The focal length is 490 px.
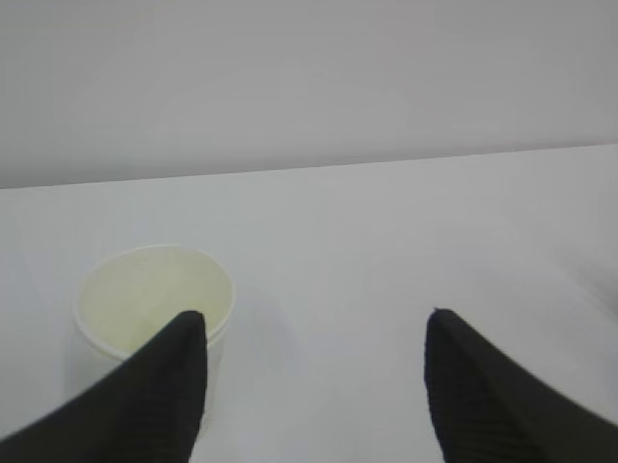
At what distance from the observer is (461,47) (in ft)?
1.729

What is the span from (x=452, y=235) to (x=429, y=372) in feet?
1.160

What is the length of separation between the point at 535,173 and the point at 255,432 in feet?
1.541

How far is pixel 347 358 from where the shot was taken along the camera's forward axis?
31.0 cm

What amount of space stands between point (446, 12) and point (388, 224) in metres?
0.229

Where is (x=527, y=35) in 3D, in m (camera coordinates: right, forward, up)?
(0.245, 0.548, 0.220)

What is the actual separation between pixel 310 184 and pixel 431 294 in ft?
0.587

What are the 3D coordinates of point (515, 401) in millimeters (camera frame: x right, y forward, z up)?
(31, 76, -26)

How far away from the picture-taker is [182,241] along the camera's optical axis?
1.279ft

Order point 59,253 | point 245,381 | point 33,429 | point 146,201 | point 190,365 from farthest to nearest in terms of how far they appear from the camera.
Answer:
1. point 146,201
2. point 59,253
3. point 245,381
4. point 190,365
5. point 33,429

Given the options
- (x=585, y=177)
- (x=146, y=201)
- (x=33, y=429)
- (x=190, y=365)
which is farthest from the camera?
(x=585, y=177)

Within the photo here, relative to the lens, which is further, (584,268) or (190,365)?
(584,268)

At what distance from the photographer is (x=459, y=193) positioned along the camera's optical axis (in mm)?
517

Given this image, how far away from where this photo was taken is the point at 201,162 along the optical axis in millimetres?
509

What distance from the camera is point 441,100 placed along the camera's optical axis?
564 mm

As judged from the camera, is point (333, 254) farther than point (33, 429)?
Yes

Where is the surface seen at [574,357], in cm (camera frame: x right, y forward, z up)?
(17.9, 33.6, -8.5)

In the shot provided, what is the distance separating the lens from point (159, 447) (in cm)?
8.3

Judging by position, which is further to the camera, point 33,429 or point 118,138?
point 118,138

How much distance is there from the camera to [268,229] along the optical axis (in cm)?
41.9

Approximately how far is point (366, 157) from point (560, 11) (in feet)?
0.869

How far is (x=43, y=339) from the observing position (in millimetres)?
295

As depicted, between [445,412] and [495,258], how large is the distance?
35.2 centimetres
